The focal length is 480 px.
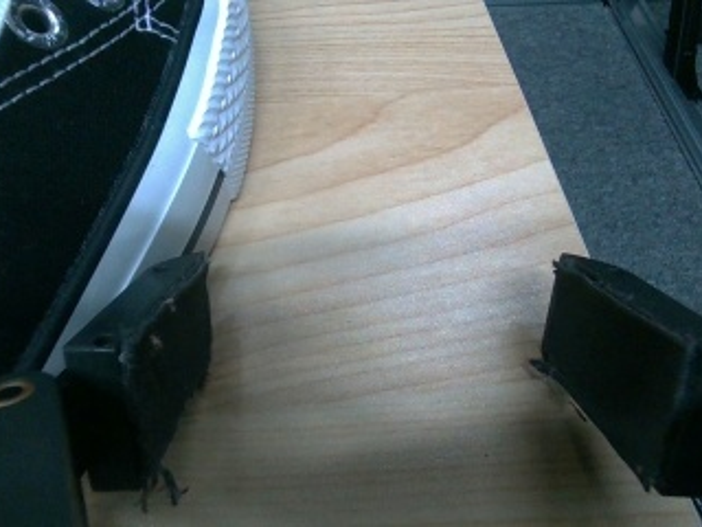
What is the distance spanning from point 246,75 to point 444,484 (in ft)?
0.309

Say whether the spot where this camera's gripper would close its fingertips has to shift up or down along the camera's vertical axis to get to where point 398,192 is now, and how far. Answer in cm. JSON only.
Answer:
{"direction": "up", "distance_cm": 2.5}

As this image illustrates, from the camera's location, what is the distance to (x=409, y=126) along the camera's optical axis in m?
0.136

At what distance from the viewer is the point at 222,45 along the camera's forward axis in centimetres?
10.5

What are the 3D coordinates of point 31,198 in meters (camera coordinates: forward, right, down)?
(0.077, -0.054, -0.011)

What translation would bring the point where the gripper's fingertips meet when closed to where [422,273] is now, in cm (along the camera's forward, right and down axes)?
(0.2, 1.3, -0.4)

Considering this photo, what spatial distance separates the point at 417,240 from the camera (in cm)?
11.9

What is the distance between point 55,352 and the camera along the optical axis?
7.0 cm

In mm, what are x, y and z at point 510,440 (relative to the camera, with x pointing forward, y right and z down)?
(98, 32, 36)

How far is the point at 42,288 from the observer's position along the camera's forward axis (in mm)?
77

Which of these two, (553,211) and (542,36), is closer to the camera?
(553,211)

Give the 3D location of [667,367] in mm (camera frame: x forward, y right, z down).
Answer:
(65, 42, 14)

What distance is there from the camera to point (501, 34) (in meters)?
1.034

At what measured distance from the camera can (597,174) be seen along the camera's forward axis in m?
0.853

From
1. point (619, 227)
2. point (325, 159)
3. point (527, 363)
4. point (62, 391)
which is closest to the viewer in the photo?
point (62, 391)

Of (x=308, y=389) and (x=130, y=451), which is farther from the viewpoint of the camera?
(x=308, y=389)

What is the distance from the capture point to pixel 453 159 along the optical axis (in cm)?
13.1

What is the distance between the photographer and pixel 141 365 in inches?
2.41

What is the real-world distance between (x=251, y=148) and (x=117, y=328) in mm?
80

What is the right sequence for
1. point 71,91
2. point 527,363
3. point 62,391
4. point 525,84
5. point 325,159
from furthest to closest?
point 525,84
point 325,159
point 527,363
point 71,91
point 62,391

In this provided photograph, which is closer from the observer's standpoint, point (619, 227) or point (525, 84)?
point (619, 227)

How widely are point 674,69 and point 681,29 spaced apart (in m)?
0.071

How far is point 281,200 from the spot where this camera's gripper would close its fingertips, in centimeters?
3.3

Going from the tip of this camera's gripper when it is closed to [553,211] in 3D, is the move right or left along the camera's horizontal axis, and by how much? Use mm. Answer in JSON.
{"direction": "right", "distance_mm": 48}

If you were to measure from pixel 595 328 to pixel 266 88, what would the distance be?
0.111 m

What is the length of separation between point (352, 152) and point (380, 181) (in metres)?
0.012

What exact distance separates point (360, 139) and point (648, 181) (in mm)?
886
